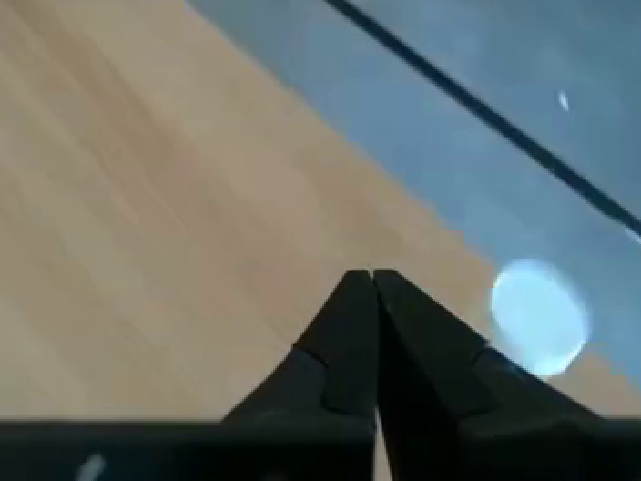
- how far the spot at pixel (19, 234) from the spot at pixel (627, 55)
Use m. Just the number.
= 2.46
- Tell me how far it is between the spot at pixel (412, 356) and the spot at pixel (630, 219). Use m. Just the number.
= 1.92
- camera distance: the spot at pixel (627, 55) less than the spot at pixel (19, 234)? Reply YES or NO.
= NO
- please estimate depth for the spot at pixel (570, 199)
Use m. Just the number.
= 1.71
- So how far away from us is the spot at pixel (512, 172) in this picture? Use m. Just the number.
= 1.69
